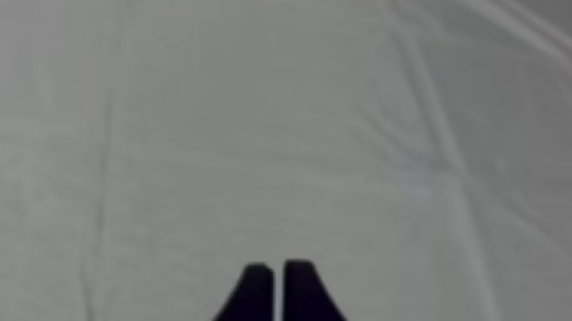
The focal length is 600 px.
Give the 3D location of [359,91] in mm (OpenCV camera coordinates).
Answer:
(52, -48, 416)

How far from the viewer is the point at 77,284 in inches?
10.66

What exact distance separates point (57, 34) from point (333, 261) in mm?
238

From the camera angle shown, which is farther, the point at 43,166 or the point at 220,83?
the point at 220,83

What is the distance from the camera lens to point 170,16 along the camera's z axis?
0.421m

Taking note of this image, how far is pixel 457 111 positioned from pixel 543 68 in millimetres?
141

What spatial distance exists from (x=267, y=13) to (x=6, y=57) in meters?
0.199

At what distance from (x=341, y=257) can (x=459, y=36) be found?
27.2 cm

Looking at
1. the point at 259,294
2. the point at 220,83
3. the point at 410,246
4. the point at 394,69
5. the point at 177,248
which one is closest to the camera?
the point at 259,294

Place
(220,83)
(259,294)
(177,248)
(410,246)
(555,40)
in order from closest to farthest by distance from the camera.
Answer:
(259,294), (177,248), (410,246), (220,83), (555,40)

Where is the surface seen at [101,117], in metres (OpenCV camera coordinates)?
(-0.110, -0.025, 0.343)

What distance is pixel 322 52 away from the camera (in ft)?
1.425

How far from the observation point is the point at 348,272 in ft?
1.033

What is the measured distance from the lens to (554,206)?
38.6 cm

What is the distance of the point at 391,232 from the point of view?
33.8 centimetres

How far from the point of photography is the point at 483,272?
33.3 cm

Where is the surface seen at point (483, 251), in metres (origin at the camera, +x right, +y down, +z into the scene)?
(0.119, 0.055, 0.344)

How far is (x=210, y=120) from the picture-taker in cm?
36.2

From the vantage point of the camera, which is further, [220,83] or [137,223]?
[220,83]

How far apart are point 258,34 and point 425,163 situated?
6.06 inches

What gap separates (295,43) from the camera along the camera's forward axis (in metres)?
0.435

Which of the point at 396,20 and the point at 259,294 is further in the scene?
the point at 396,20
